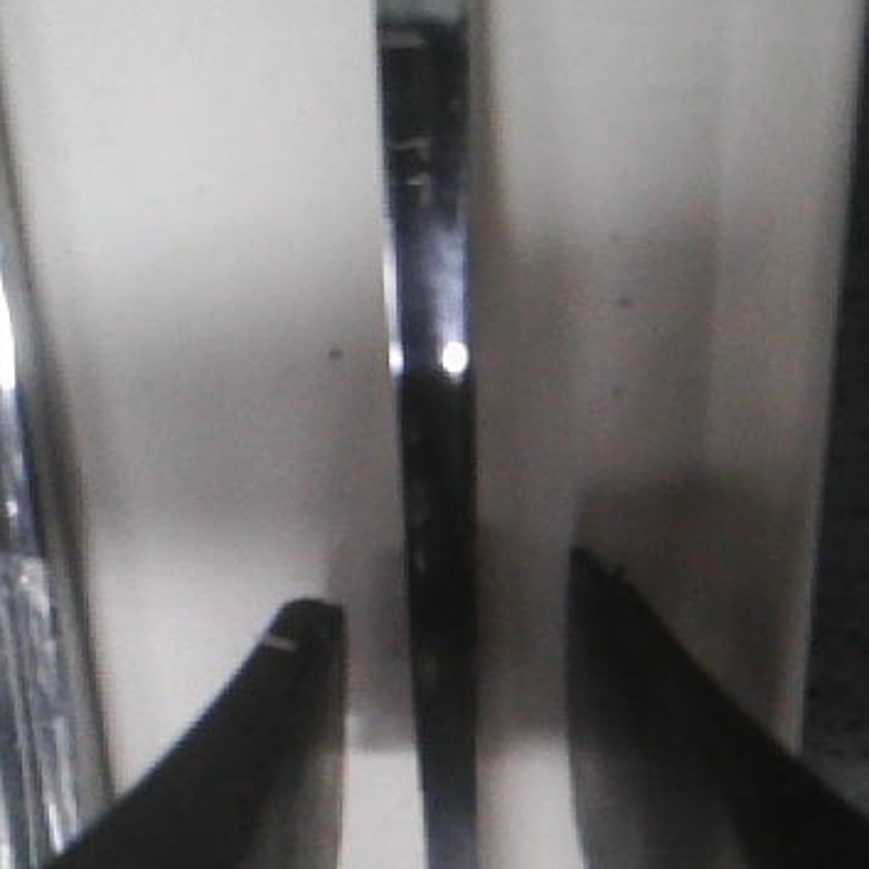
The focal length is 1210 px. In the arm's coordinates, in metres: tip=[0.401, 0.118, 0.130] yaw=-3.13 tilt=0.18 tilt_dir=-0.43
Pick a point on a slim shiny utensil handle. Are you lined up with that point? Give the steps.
Slim shiny utensil handle: pixel (38, 700)
Going straight down, the gripper lands at: (489, 630)
Offset right in the picture ≈ -0.050 m
Offset up in the picture ≈ -0.010 m
Picture right, in the arm's axes = (cos(yaw), sin(yaw)) = (cos(-3.13), sin(-3.13)) = (-1.000, -0.012)
Picture up, in the arm's axes = (-sin(yaw), cos(yaw)) = (0.012, -1.000)
Move = offset right × picture right + offset up × picture up = -0.050 × (-1.000, -0.012) + (-0.010) × (0.012, -1.000) = (0.050, 0.011) m
Goal = tip + move = (0.401, 0.118) + (0.050, 0.011) = (0.451, 0.129) m
Length of the move = √(0.050² + 0.011²) = 0.051 m
Lined up (within 0.02 m)? 0.051 ≥ 0.02, so no
